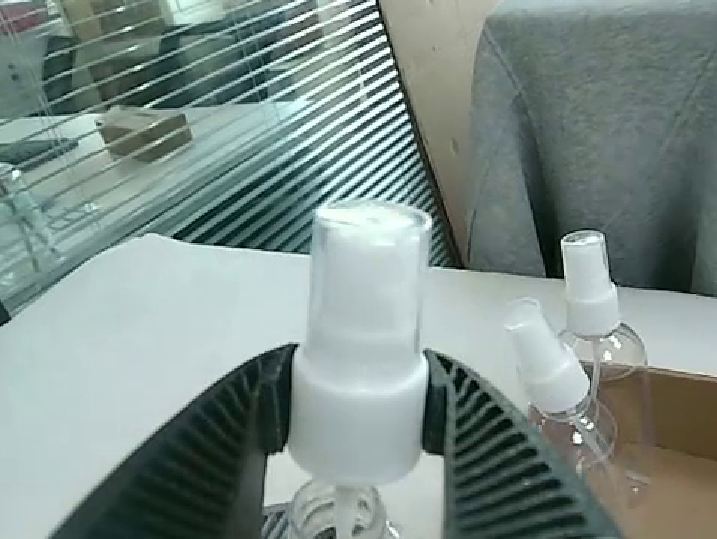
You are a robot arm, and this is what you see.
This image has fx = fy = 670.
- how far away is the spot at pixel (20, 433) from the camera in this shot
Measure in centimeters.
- The spot at pixel (20, 433) sits about 53.6cm away.
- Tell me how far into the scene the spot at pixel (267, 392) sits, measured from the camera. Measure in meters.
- I'd estimate 0.121m.
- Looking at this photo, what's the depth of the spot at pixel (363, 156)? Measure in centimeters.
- Close to 128.9cm.
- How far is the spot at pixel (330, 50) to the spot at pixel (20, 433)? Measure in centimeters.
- Just about 86.1cm.
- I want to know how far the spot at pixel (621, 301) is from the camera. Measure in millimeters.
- Depth: 491mm.
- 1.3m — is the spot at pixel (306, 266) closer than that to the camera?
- Yes.
